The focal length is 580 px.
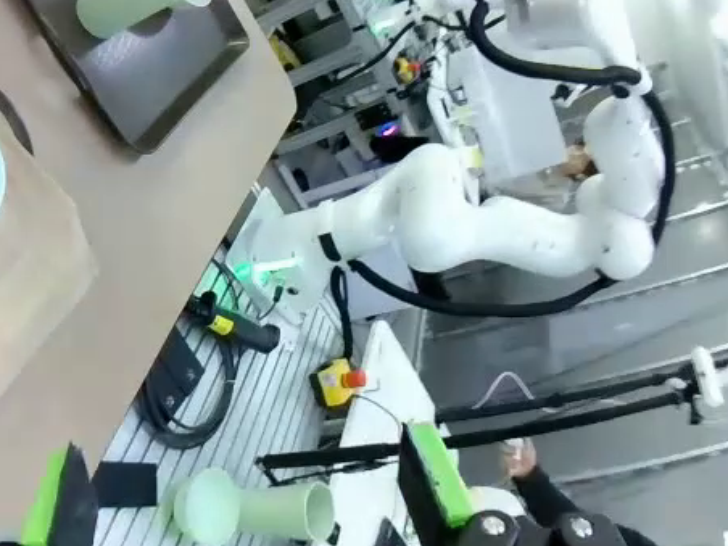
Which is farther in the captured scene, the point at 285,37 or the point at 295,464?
the point at 285,37

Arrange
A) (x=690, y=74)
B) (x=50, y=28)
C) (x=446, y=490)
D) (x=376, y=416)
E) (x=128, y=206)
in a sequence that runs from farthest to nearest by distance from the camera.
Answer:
(x=690, y=74)
(x=376, y=416)
(x=128, y=206)
(x=50, y=28)
(x=446, y=490)

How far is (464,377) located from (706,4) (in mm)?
2819

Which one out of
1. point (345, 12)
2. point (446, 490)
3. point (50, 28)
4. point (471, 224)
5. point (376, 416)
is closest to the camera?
point (446, 490)

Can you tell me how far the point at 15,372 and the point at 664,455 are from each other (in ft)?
9.146

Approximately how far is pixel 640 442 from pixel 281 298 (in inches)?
90.01

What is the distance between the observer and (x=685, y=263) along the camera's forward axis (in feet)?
10.395

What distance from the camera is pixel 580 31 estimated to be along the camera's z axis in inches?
26.35

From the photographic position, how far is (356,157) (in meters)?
3.224

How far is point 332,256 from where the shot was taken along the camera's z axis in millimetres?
1001

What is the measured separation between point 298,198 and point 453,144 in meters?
0.850

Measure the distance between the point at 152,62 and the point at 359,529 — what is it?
0.914 m

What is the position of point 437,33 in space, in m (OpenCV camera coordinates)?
(0.356, -1.090, 2.514)

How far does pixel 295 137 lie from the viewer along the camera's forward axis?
254.7 centimetres

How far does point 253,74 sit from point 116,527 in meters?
0.725

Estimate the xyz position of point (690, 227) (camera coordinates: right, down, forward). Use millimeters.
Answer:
(2071, -267, 3303)

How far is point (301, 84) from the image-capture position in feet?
8.208

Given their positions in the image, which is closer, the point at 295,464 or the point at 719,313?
the point at 295,464

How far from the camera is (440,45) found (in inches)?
99.22

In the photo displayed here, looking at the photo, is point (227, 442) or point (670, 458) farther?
point (670, 458)

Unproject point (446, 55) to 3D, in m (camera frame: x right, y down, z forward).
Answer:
(0.383, -0.951, 2.446)

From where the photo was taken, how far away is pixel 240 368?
37.99 inches

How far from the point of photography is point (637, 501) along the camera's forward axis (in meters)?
2.395
